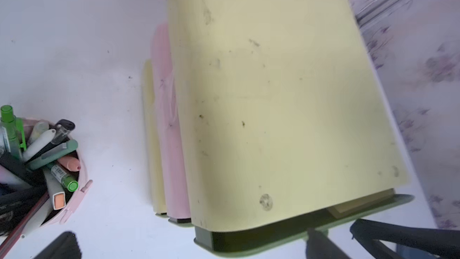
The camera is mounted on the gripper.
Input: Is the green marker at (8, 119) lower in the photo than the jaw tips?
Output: No.
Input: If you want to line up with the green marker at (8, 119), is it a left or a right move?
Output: Left.
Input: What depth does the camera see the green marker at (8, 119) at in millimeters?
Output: 197 millimeters.
